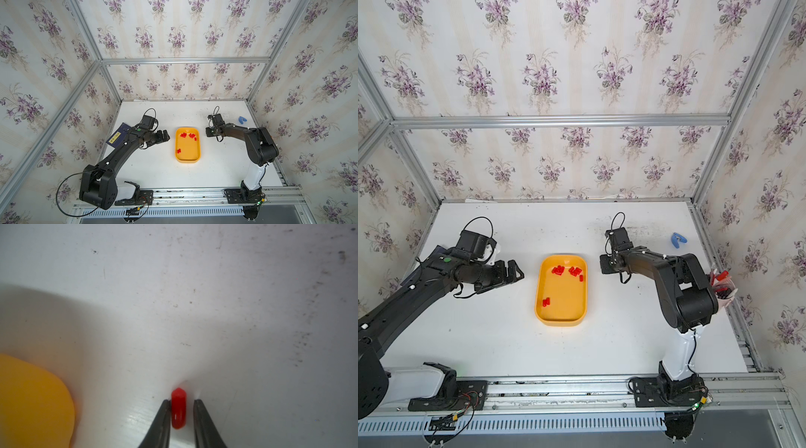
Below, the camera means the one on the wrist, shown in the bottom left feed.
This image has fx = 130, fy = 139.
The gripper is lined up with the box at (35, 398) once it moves 103 mm to the left and 11 mm up.
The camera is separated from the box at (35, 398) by 89 mm.
